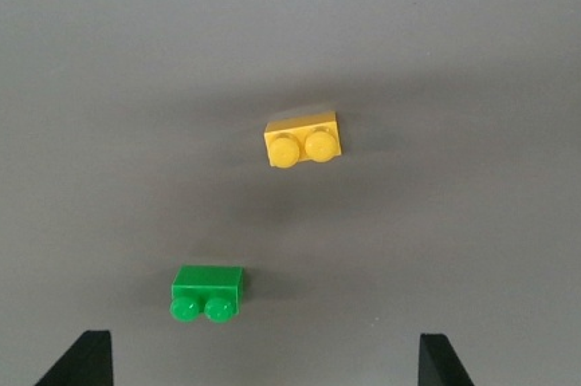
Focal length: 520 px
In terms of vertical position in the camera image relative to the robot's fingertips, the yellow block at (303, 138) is further up.
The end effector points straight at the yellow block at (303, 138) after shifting 0.5 inches to the right and 1.8 inches up.
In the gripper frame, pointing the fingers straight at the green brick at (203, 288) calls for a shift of 3.2 inches to the left and 3.9 inches down.
